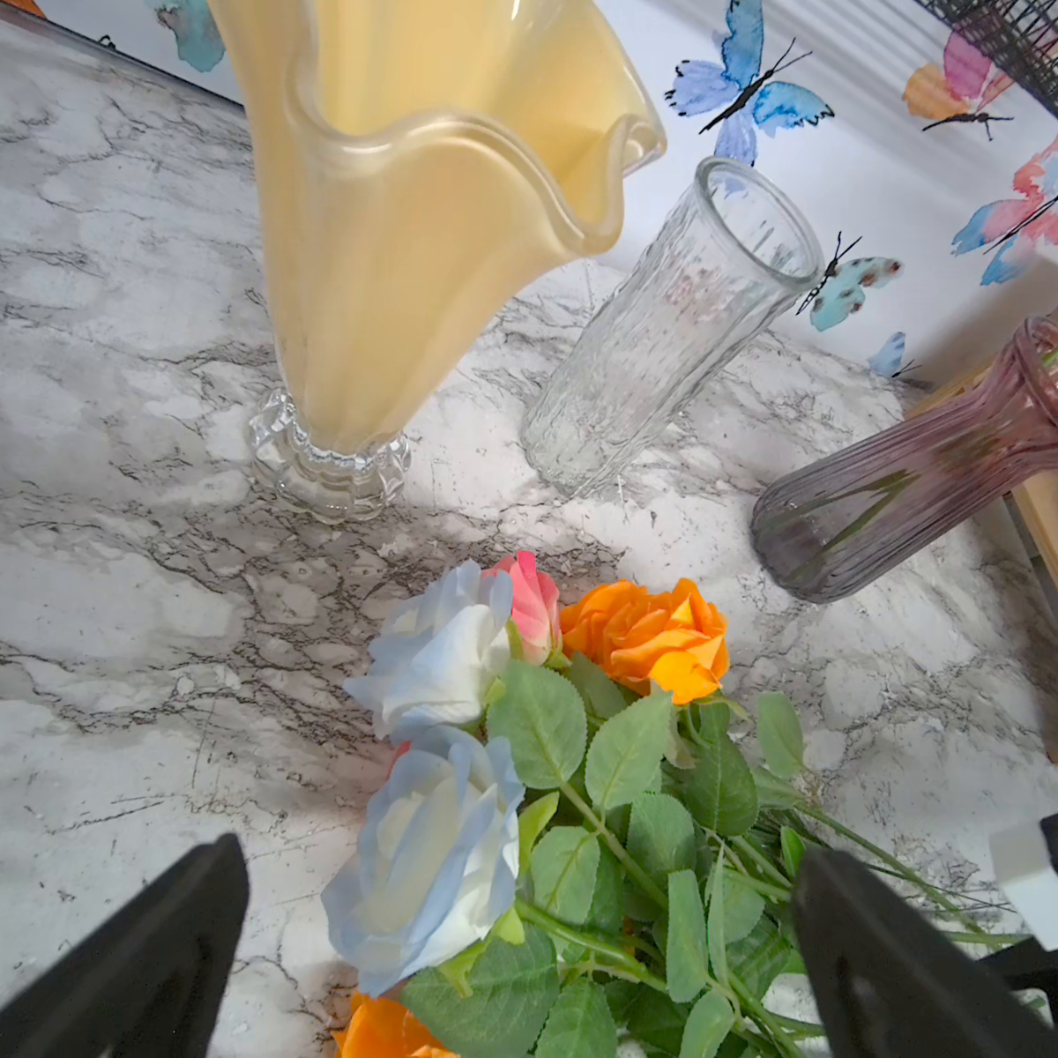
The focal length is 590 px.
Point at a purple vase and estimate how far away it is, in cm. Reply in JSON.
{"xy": [853, 512], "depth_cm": 40.9}
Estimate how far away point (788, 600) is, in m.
0.467
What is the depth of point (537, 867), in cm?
22.2
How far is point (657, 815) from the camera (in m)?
0.251
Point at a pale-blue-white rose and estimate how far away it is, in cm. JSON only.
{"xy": [424, 890], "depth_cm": 17.4}
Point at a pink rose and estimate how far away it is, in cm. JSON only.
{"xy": [536, 607], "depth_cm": 24.9}
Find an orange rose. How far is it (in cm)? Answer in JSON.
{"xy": [647, 637], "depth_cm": 28.7}
